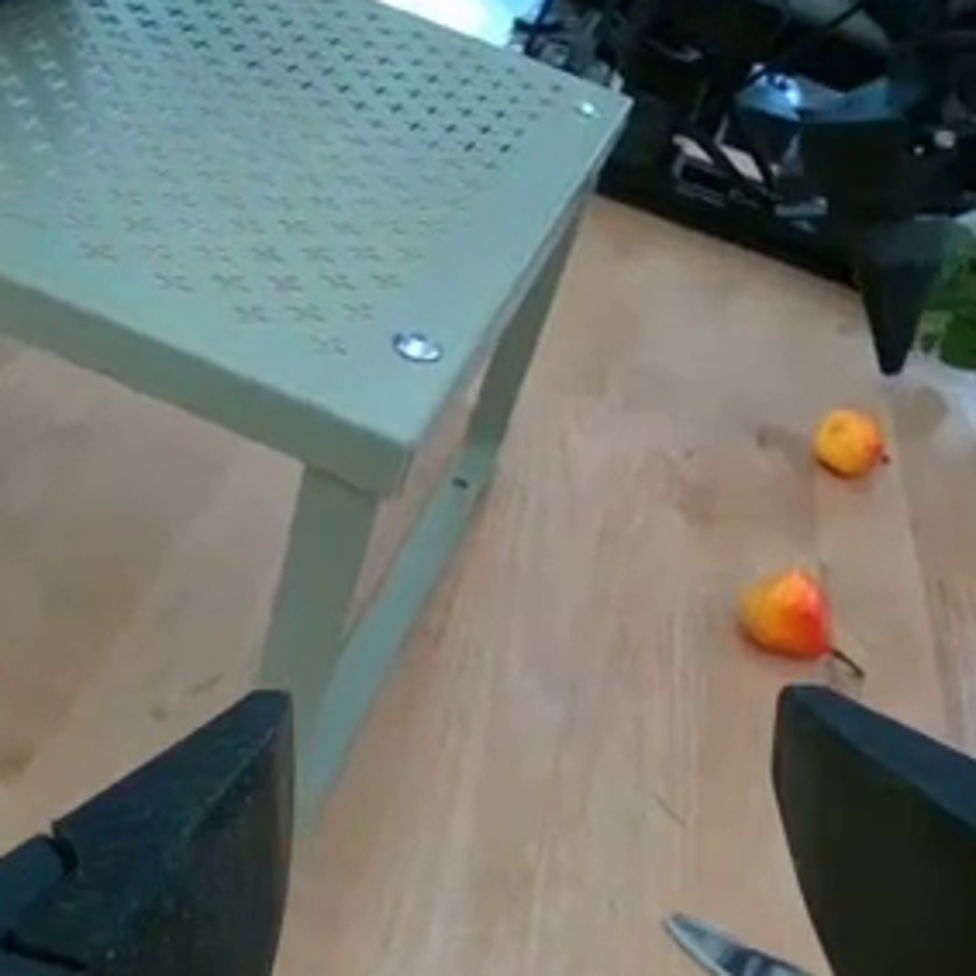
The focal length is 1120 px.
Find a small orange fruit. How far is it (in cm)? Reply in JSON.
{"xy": [781, 605], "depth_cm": 40.2}
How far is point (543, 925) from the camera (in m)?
0.301
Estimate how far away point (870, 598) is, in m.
0.454
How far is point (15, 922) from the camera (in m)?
0.063
